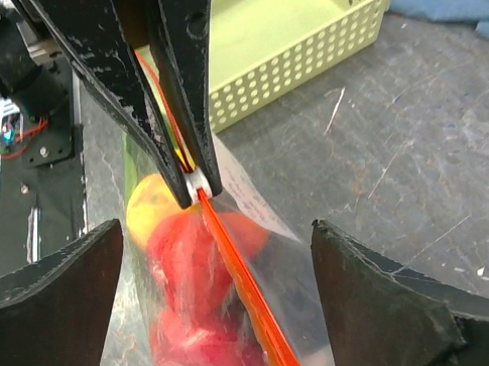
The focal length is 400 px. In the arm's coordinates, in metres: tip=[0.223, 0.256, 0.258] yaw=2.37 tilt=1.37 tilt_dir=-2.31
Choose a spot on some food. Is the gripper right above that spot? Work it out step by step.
Food: pixel (186, 260)
Spot straight below the gripper: (221, 235)
Gap right in the image ≈ -0.022 m
Gap up in the image ≈ -0.002 m
Image right, in the arm's axes = (cos(yaw), sin(yaw)) = (cos(2.37), sin(2.37)) = (-0.717, 0.697)
Image up, in the arm's axes = (-sin(yaw), cos(yaw)) = (-0.697, -0.717)
Move = gap right × image right + gap up × image up = -0.022 × (-0.717, 0.697) + (-0.002) × (-0.697, -0.717) = (0.017, -0.014) m
Target = tip + move = (0.223, 0.256) + (0.017, -0.014) = (0.240, 0.242) m
Distance to move = √(0.017² + (-0.014)²) = 0.022 m
Lined up (within 0.02 m)? 0.022 ≥ 0.02, so no
